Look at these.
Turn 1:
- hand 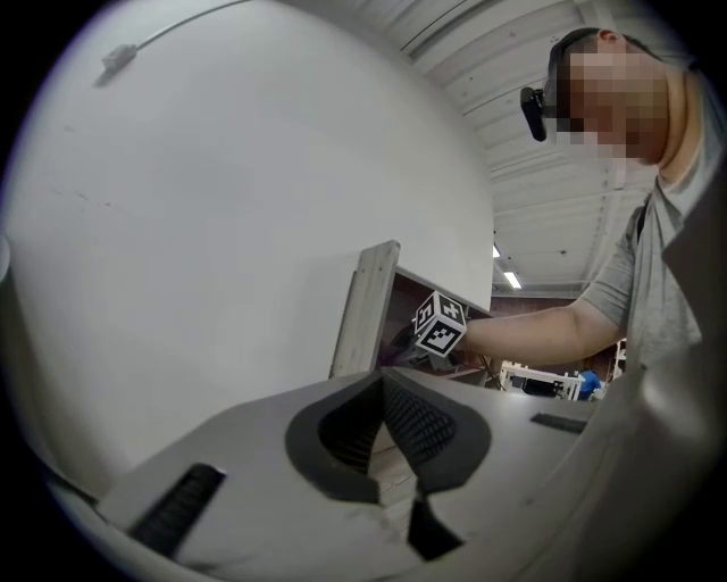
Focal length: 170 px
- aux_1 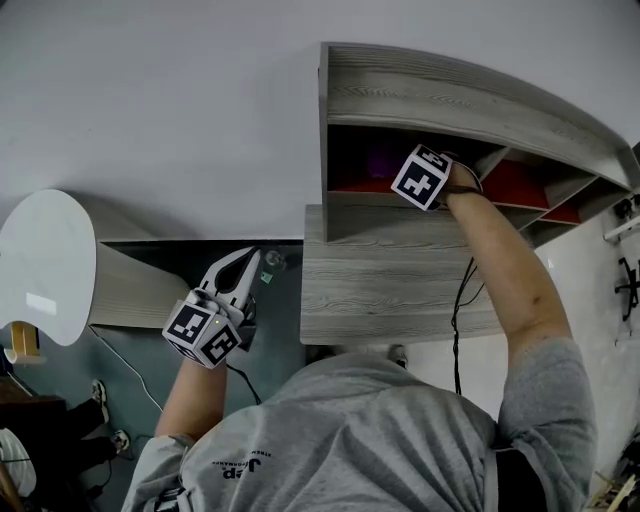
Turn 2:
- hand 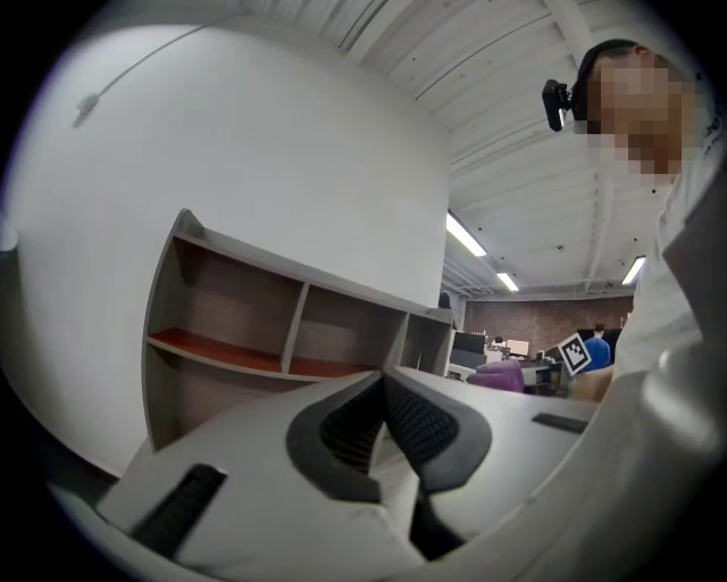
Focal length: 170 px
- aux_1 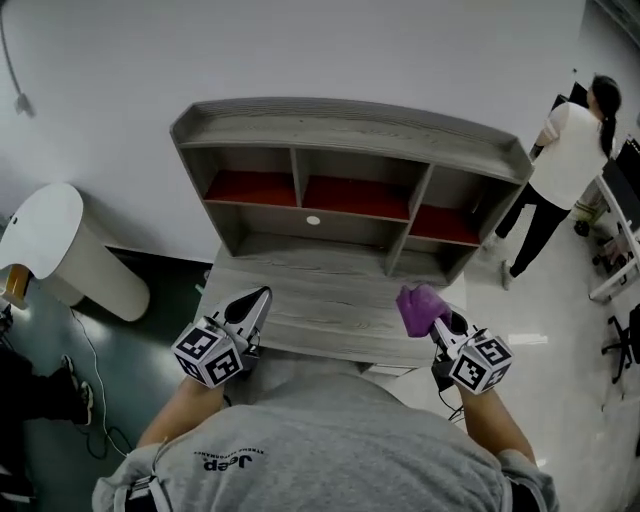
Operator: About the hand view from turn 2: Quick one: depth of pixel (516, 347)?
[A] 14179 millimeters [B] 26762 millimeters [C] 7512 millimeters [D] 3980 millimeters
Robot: [D] 3980 millimeters
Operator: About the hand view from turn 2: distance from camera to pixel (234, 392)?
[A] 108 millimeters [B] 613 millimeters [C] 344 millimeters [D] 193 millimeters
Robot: [C] 344 millimeters
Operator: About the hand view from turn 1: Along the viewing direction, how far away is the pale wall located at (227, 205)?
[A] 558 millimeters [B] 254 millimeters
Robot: [B] 254 millimeters
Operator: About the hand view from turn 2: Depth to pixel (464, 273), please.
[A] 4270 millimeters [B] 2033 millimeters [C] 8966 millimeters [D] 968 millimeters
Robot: [A] 4270 millimeters
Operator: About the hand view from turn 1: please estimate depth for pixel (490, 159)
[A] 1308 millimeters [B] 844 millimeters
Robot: [A] 1308 millimeters
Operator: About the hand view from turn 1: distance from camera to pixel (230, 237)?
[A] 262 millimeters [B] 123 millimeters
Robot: [A] 262 millimeters
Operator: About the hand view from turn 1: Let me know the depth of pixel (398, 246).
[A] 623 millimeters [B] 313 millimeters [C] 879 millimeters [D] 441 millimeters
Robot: [B] 313 millimeters
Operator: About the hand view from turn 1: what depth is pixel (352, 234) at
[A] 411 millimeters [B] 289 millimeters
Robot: [A] 411 millimeters
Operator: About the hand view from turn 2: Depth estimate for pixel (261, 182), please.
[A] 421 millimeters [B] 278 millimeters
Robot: [A] 421 millimeters
